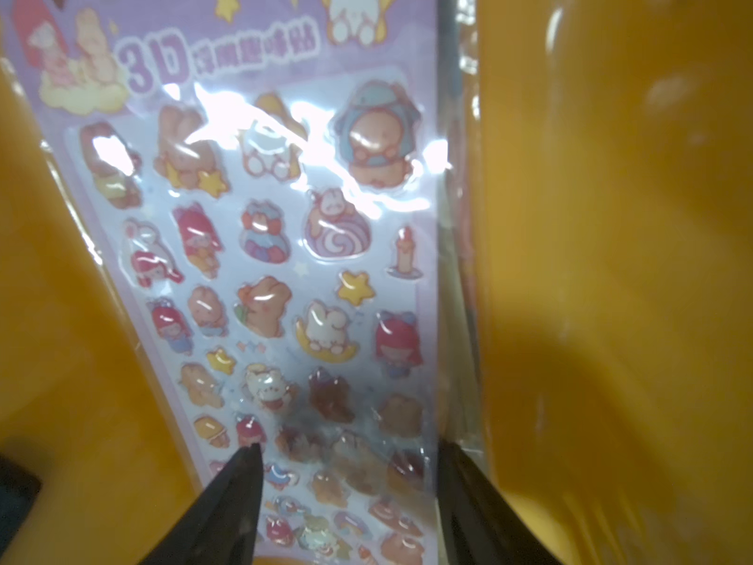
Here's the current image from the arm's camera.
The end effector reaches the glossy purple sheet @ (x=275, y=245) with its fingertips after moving 1.9 cm left, 6.0 cm up and 1.2 cm forward.
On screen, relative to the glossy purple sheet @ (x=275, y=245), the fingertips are lower.
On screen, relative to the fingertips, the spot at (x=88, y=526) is lower.
